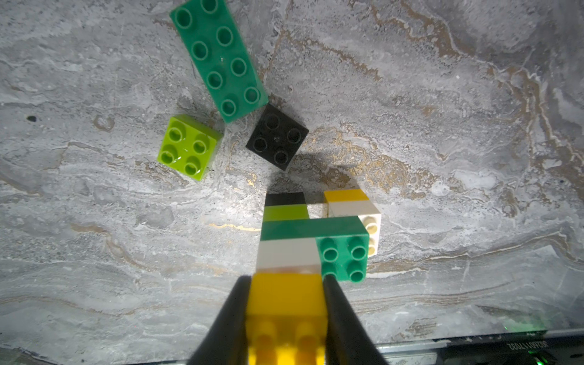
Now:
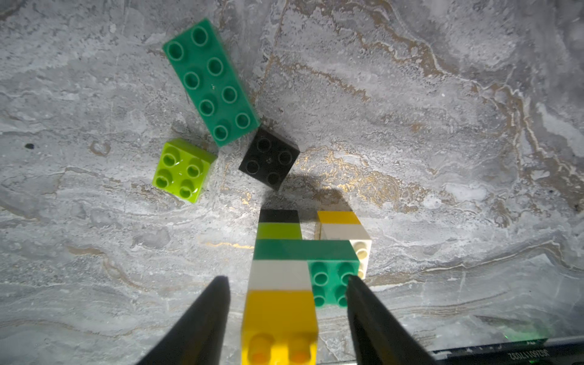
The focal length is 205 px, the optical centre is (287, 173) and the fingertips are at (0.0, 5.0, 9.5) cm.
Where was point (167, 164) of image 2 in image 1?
[172, 139]
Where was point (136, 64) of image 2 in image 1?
[142, 35]
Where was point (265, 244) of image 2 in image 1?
[272, 225]
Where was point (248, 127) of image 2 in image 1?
[256, 102]
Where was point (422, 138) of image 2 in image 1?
[433, 122]
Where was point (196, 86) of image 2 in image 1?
[204, 57]
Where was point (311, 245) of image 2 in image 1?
[319, 223]
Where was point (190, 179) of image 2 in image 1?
[196, 156]
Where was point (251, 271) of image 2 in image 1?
[257, 252]
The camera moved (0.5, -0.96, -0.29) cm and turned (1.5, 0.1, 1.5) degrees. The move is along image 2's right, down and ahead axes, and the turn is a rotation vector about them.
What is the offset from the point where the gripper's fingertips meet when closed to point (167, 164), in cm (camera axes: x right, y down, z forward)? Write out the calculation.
Same point in image 1: (172, 139)
Lens distortion: small, but non-square pixels can throw off triangulation
Estimated depth ≈ 13.4 cm
Right of the camera = (x - centre x) * depth / focal length = (167 - 287) * 13.4 / 205 = -7.8 cm
Down from the camera = (y - centre y) * depth / focal length = (164 - 173) * 13.4 / 205 = -0.6 cm
From the fingertips = (right, down, depth) - fingertips = (-7.8, -0.6, 13.4) - (0.0, 5.0, 9.5) = (-7.8, -5.6, 3.9) cm
Is that point where the fingertips would close? no
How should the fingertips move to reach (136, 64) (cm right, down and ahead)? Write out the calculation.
Same point in image 1: (142, 35)
Lens distortion: small
With the camera's turn undone = (142, 35) rotated by (-1.5, -0.1, -1.5) degrees = (140, 46)
Disparity in y = 46 - 64 = -18 px
Pixels from centre = 46 - 173 = -127 px
Depth = (focal length * move down - pixels from centre * move ahead) / disparity = (205 * (-0.96) - (-127) * (-0.29)) / (-18) = (-196.8 - 36.83) / (-18) = -233.63 / (-18) = 13.0 cm
Right of the camera ≈ -9.6 cm
Down from the camera ≈ -6.5 cm
From the fingertips = (right, down, depth) - fingertips = (-9.6, -6.5, 13.0) - (0.0, 5.0, 9.5) = (-9.6, -11.5, 3.5) cm
Is that point where the fingertips would close? no
